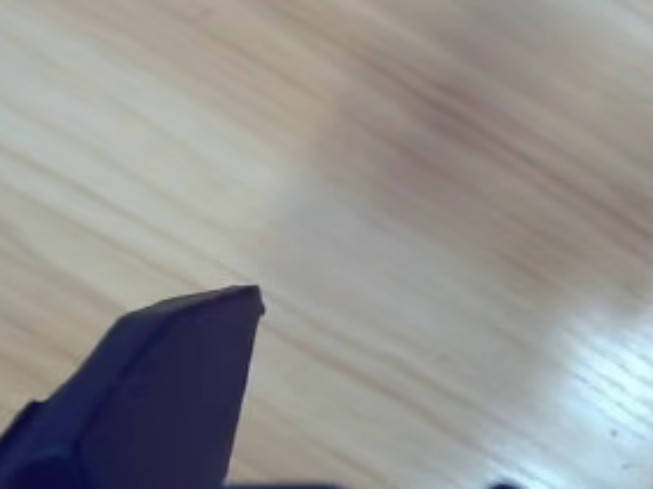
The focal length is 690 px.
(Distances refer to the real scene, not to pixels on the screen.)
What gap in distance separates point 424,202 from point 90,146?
0.105 metres

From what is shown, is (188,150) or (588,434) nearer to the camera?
(588,434)

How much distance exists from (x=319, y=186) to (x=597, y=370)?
0.103 m

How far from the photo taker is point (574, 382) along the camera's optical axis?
20.2cm

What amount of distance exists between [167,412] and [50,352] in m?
0.169

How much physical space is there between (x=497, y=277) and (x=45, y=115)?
14.8 cm

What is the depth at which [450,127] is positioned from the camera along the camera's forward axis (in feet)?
0.698

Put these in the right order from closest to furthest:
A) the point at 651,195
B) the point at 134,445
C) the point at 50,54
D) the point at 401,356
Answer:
the point at 134,445 < the point at 651,195 < the point at 401,356 < the point at 50,54

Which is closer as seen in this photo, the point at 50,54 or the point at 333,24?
the point at 333,24

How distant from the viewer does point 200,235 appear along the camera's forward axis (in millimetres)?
235

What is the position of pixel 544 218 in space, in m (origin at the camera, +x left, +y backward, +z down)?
(-0.065, -0.205, -0.009)

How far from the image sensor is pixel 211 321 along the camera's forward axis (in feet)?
0.353

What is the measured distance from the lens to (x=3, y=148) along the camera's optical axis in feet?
0.826

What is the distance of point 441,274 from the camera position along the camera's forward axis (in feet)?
0.701

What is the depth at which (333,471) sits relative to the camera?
22.4 centimetres

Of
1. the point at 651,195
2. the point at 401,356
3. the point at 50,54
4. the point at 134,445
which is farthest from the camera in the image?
the point at 50,54

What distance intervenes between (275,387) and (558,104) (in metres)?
0.125

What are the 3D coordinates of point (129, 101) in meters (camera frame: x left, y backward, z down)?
(0.058, -0.240, -0.043)

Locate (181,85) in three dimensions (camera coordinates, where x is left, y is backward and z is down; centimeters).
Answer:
(4.2, -23.6, -4.8)

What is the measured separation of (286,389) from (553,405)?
8.5 centimetres

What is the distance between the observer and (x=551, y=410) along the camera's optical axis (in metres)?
0.204

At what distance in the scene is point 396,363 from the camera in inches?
8.57
